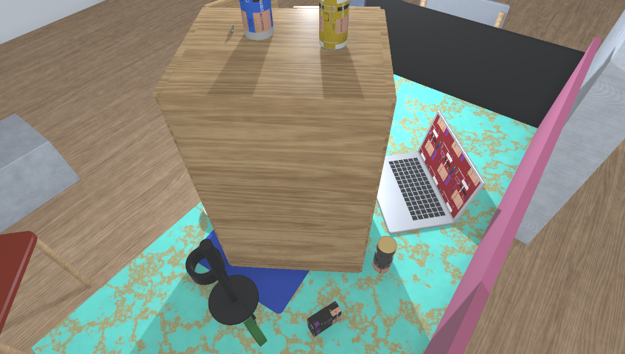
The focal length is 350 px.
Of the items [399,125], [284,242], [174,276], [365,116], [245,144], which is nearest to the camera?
[365,116]

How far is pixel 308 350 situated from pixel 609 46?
4.883 ft

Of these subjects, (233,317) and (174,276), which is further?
(174,276)

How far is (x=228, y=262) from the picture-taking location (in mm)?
1073

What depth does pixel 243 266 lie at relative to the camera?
1.064 m

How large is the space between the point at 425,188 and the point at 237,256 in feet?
2.213

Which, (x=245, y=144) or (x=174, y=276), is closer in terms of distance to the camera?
(x=245, y=144)

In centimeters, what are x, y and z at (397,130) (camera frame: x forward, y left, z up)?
(143.7, -34.9, 19.2)

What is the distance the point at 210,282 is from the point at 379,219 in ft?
1.853

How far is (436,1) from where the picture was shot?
5.796ft

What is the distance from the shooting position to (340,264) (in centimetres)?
100.8

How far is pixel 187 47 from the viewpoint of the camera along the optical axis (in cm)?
67.2

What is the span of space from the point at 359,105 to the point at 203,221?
0.793 metres

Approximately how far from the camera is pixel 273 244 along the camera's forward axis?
945 millimetres

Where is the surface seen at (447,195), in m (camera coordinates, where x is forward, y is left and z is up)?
(1.160, -0.447, -0.062)

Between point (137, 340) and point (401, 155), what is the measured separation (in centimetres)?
103.2

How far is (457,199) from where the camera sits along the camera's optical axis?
1.110 metres

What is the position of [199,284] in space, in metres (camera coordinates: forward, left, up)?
(1.030, 0.332, -0.315)

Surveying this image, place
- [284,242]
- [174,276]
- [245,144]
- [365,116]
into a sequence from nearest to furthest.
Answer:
1. [365,116]
2. [245,144]
3. [284,242]
4. [174,276]

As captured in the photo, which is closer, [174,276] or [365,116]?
[365,116]

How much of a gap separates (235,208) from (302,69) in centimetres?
37.1

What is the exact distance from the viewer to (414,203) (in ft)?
3.887

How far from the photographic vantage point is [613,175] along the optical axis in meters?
2.038
